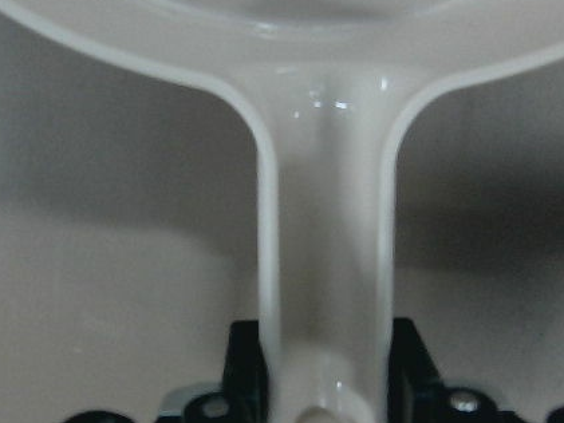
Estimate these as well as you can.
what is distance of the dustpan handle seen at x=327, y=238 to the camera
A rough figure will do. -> about 0.16 meters
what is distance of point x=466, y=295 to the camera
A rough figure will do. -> about 0.21 meters
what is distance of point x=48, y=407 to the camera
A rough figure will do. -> about 0.22 meters
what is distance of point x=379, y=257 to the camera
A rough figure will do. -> about 0.15 meters
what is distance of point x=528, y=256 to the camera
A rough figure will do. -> about 0.21 meters
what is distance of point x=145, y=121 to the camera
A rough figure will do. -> about 0.20 meters
